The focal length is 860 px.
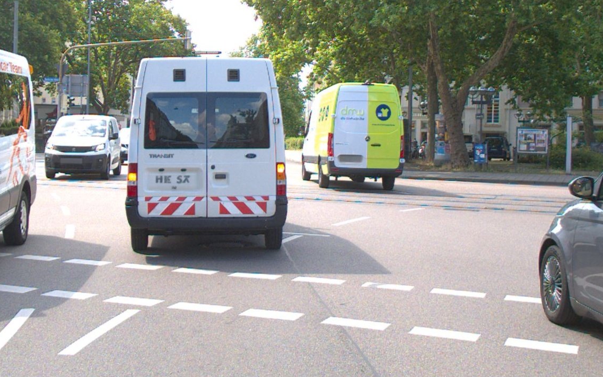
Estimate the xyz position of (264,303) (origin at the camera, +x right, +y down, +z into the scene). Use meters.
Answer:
(-0.33, 0.97, 7.64)

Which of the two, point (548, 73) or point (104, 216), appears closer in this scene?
point (104, 216)

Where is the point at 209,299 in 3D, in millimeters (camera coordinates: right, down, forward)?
(-834, 955, 7784)

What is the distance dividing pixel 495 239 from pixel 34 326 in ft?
24.6

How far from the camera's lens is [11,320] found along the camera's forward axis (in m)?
7.02

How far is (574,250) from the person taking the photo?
273 inches

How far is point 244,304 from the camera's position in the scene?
757 cm

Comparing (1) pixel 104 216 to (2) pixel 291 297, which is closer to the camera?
(2) pixel 291 297

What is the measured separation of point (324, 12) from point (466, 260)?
33.5m

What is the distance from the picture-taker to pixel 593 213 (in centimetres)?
656

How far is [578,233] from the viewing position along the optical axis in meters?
6.67

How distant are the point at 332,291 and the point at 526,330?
2004 millimetres

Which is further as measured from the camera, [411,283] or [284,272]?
[284,272]

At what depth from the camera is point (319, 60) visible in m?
64.0

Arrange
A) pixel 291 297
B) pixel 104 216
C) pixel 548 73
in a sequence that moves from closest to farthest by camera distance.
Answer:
pixel 291 297 < pixel 104 216 < pixel 548 73

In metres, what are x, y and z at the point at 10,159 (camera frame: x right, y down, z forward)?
(-3.48, -0.33, 10.07)

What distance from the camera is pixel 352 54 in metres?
57.8

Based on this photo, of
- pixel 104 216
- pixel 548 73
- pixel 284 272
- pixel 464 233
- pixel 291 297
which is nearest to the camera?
pixel 291 297

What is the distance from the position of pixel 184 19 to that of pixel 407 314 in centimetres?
7322

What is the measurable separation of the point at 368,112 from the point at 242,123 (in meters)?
9.07

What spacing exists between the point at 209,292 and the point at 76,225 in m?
5.83

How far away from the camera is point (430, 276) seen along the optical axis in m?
9.13

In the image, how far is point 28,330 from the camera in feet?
21.8
